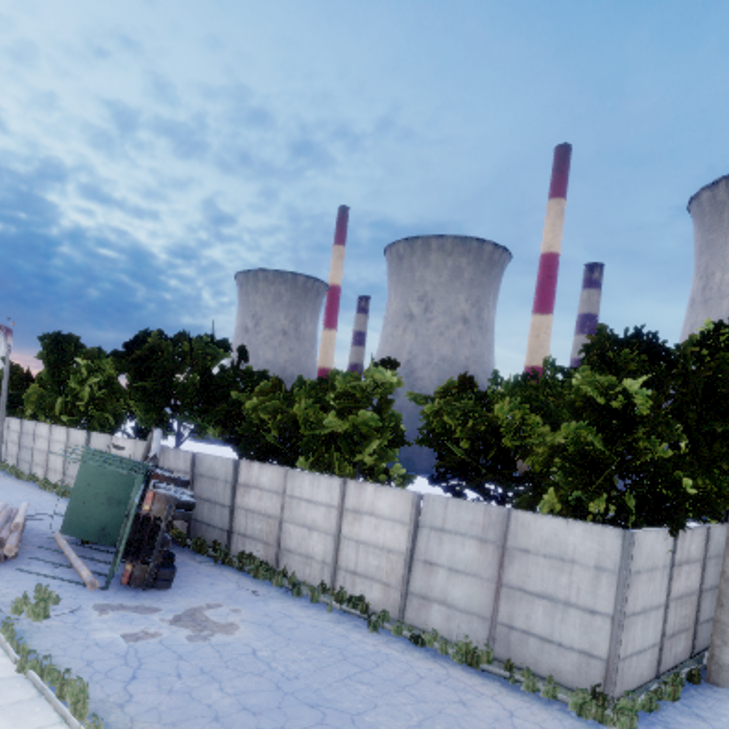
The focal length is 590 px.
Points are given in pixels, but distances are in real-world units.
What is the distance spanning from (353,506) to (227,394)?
558 inches

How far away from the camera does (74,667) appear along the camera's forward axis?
10096 millimetres

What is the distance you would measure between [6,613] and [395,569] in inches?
399

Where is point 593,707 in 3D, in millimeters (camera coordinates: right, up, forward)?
(4649, -7071, 11809)

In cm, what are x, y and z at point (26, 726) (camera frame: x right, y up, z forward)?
(-519, -558, 785)

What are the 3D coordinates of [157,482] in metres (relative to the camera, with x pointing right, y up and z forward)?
(-6.78, -3.92, 18.31)

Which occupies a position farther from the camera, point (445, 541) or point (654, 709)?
point (445, 541)

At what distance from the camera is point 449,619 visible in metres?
15.2

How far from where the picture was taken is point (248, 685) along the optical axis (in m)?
10.5

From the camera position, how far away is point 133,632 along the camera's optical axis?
485 inches

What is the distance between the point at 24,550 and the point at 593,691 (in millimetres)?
17222

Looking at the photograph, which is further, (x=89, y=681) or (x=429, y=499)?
(x=429, y=499)

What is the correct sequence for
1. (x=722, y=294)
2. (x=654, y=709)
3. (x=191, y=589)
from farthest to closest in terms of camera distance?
1. (x=722, y=294)
2. (x=191, y=589)
3. (x=654, y=709)

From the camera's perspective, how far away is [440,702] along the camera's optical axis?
440 inches

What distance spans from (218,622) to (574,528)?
28.9 ft

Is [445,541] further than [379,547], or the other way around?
[379,547]

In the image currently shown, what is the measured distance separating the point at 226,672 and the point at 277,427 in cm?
1244

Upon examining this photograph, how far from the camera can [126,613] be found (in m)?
13.5

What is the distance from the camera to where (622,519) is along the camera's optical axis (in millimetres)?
15207

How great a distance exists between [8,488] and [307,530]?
21.9 m

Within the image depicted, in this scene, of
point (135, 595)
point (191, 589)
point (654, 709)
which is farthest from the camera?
point (191, 589)

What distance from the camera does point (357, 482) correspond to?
59.1 ft

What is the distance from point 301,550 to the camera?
62.4ft
